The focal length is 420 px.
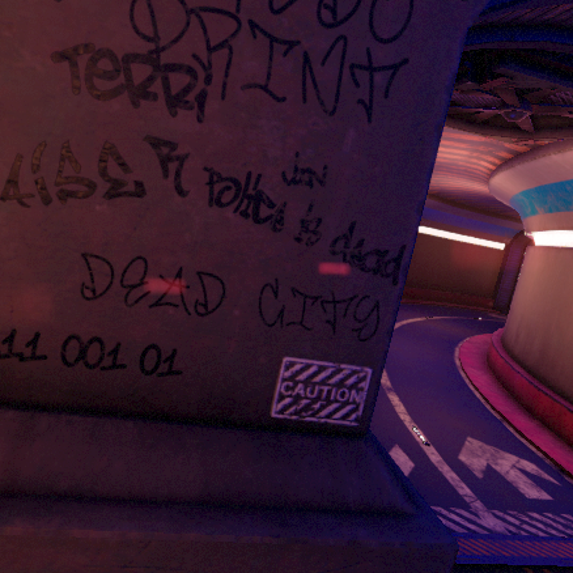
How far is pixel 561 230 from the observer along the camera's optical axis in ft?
72.0

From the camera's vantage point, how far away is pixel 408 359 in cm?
2482

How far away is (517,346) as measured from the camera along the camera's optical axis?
23.8m

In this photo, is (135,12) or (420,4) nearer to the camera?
(135,12)

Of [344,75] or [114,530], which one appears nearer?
[114,530]

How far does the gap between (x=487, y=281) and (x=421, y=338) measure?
28.9 metres

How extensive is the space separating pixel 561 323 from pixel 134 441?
21166 mm

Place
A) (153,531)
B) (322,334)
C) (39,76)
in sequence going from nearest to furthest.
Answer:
(39,76) → (153,531) → (322,334)

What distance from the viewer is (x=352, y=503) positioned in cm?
389

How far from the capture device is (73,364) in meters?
3.45

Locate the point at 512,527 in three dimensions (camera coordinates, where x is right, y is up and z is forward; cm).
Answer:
(574, -617, 1129)

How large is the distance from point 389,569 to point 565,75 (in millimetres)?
11313

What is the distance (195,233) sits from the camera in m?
3.46

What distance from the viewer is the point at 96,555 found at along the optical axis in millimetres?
3080

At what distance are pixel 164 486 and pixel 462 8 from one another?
15.5ft

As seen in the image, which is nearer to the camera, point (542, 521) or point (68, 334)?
point (68, 334)

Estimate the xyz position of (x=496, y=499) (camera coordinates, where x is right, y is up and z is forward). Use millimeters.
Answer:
(5912, -6016, 12445)

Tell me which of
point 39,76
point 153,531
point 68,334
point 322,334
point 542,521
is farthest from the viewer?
point 542,521

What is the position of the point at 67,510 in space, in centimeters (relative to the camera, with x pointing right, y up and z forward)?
(-167, -170, 313)

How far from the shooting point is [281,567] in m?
3.47

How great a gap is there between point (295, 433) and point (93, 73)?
3.52 metres

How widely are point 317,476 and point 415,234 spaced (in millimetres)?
2394

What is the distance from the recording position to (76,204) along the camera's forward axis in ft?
10.5
